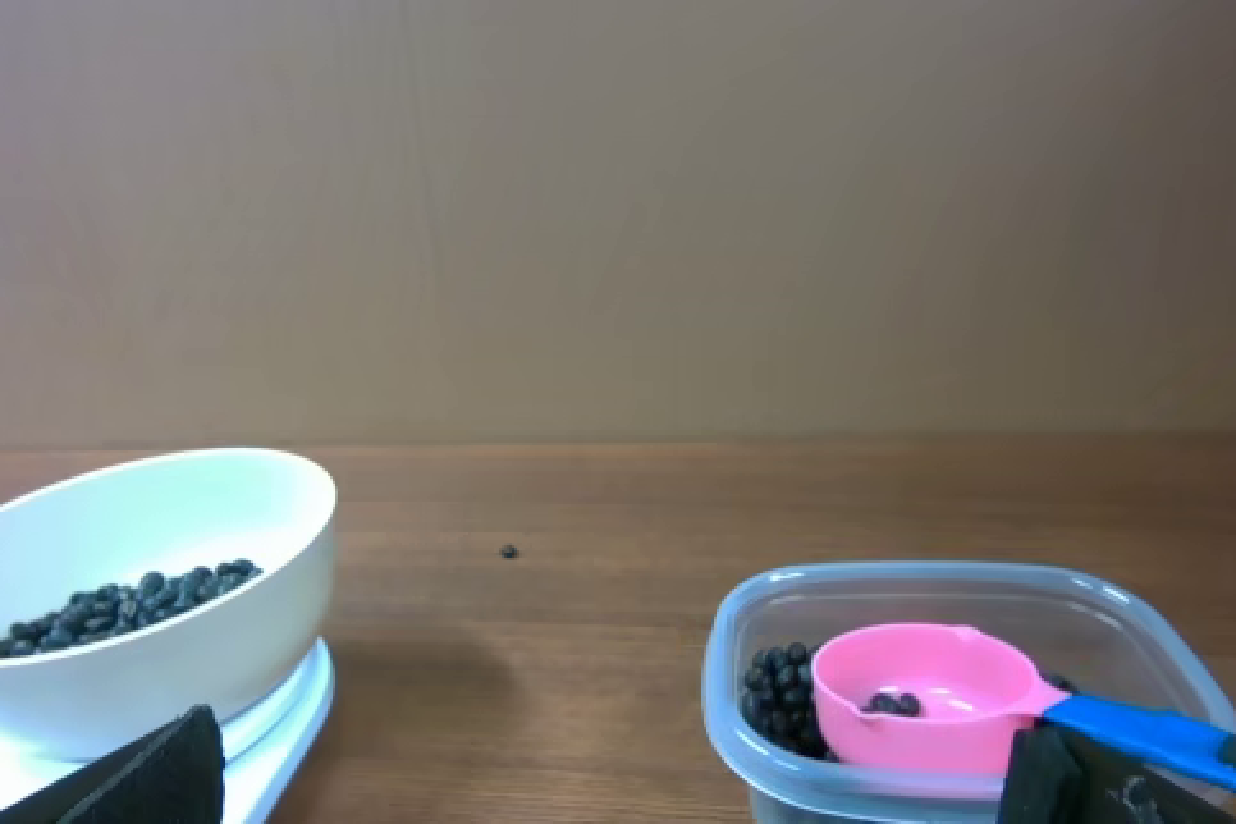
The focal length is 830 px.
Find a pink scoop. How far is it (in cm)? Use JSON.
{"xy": [960, 669], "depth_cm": 30.4}
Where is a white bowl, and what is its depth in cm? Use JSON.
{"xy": [170, 513], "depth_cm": 40.3}
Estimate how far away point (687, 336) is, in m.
0.604
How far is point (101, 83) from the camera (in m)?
0.574
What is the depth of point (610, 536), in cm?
51.3
